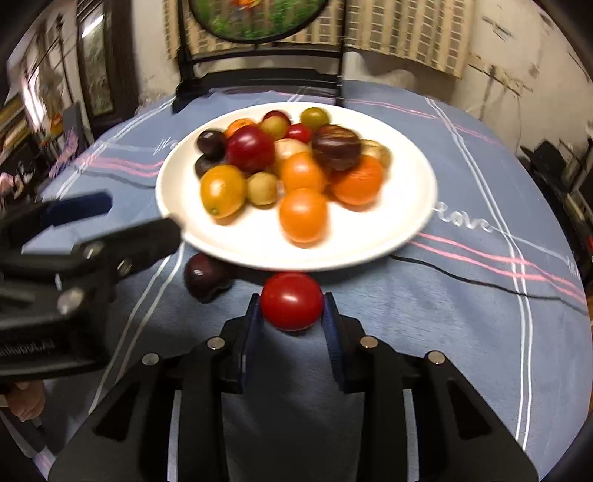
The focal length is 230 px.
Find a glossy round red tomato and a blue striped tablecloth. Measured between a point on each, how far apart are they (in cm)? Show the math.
Glossy round red tomato: at (291, 301), depth ≈ 10.6 cm
Blue striped tablecloth: at (463, 315), depth ≈ 12.4 cm
Difference across the image ≈ 12.5 cm
Depth difference = 12.4 - 10.6 = 1.8 cm
Total distance = √(difference across the image² + depth difference²) = √(12.5² + 1.8²) = 12.6 cm
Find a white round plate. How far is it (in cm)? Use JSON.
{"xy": [400, 230], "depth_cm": 14.0}
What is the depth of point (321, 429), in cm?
9.0
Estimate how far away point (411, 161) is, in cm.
19.7
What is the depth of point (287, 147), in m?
0.188
